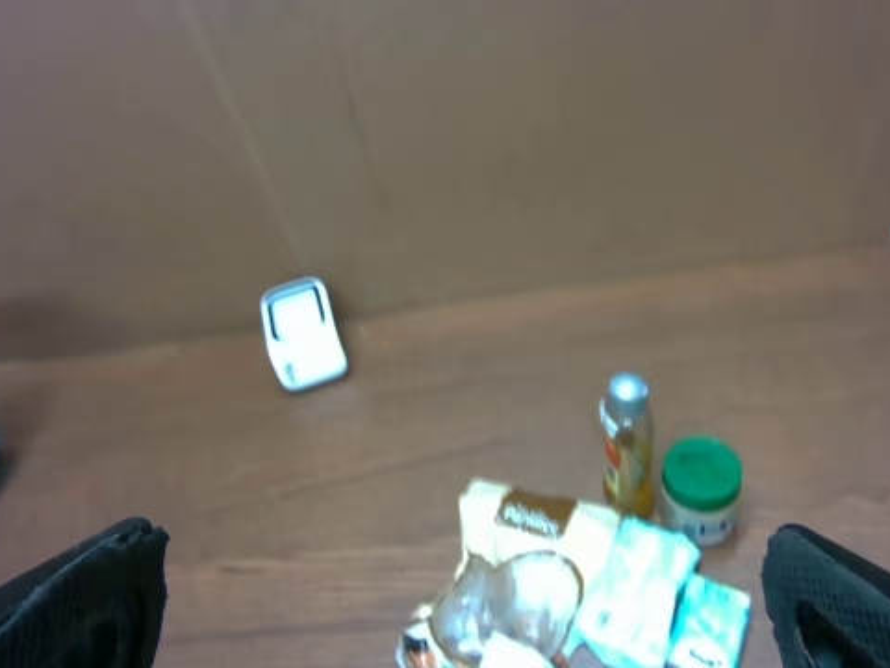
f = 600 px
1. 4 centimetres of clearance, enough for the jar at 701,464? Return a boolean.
False
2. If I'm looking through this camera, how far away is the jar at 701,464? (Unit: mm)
I'd estimate 522 millimetres.
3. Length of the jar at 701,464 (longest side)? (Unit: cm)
close to 9.3 centimetres
